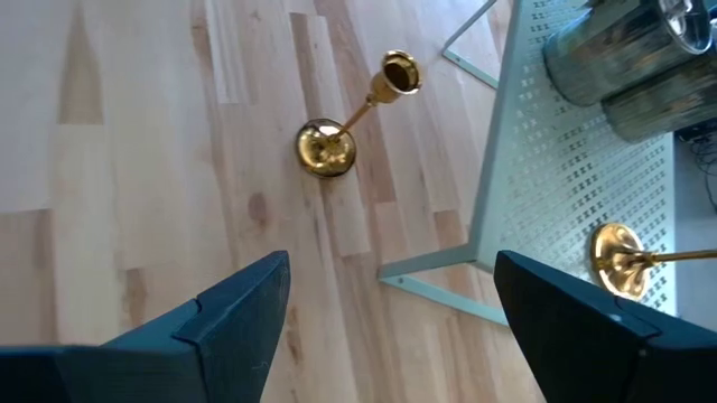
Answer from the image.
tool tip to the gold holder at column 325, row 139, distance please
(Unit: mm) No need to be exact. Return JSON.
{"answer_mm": 281}
